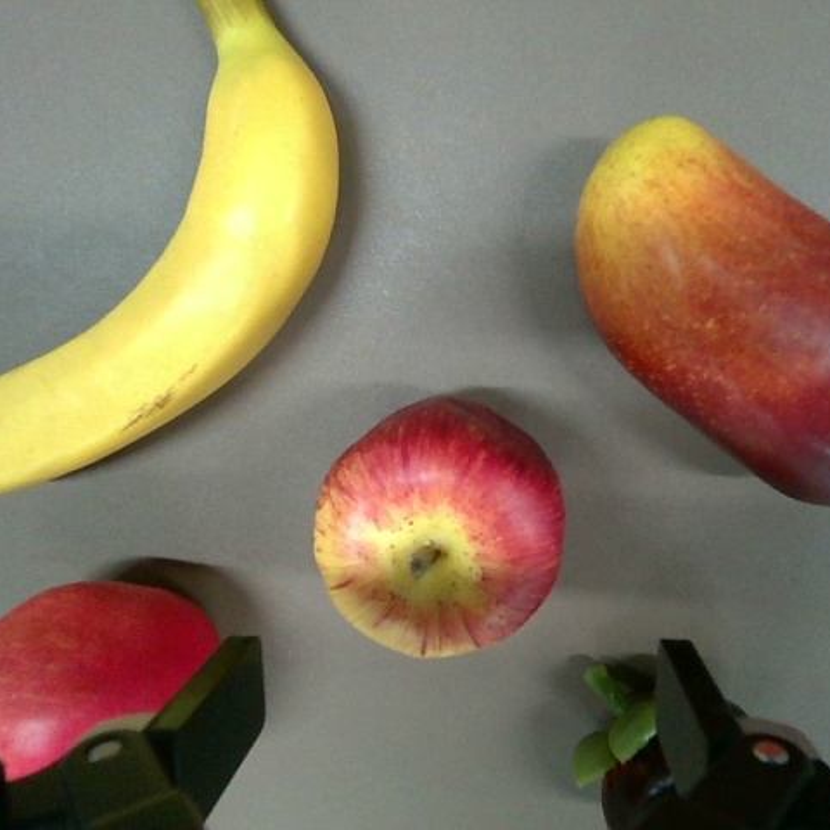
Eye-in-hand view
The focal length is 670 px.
Prompt: As pictured, are the gripper fingers to the right or the left of the pinkish-red fruit at 64,666?
Response: right

Prompt: When the red-orange mango at 753,312 is moved to the pinkish-red fruit at 64,666, does it go right or left in the photo?
Response: left

Prompt: To land on the pinkish-red fruit at 64,666, should the red-orange mango at 753,312 move up or down on screen?
Response: down

